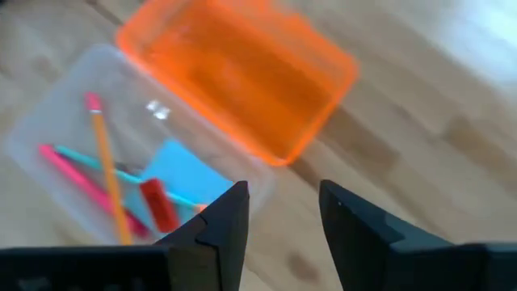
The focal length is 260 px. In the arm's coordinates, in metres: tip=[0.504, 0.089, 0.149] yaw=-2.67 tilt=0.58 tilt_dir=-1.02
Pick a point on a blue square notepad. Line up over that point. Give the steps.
Blue square notepad: pixel (191, 180)
Spot straight below the gripper: (282, 200)
Offset right in the image ≈ -0.082 m
Offset up in the image ≈ 0.016 m
Image right, in the arm's axes = (cos(yaw), sin(yaw)) = (cos(-2.67), sin(-2.67)) = (-0.891, -0.454)
Image up, in the arm's axes = (-sin(yaw), cos(yaw)) = (0.454, -0.891)
Move = offset right × image right + offset up × image up = -0.082 × (-0.891, -0.454) + 0.016 × (0.454, -0.891) = (0.080, 0.023) m
Target = tip + move = (0.504, 0.089) + (0.080, 0.023) = (0.584, 0.112) m
Length of the move = √(0.080² + 0.023²) = 0.083 m
Lined up before moving (within 0.02 m)? 0.083 ≥ 0.02, so no
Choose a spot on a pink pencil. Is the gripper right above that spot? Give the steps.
Pink pencil: pixel (94, 192)
Spot straight below the gripper: (282, 200)
Offset right in the image ≈ -0.182 m
Offset up in the image ≈ 0.006 m
Image right, in the arm's axes = (cos(yaw), sin(yaw)) = (cos(-2.67), sin(-2.67)) = (-0.891, -0.454)
Image up, in the arm's axes = (-sin(yaw), cos(yaw)) = (0.454, -0.891)
Move = offset right × image right + offset up × image up = -0.182 × (-0.891, -0.454) + 0.006 × (0.454, -0.891) = (0.165, 0.077) m
Target = tip + move = (0.504, 0.089) + (0.165, 0.077) = (0.669, 0.166) m
Length of the move = √(0.165² + 0.077²) = 0.182 m
Lined up (within 0.02 m)? 0.182 ≥ 0.02, so no
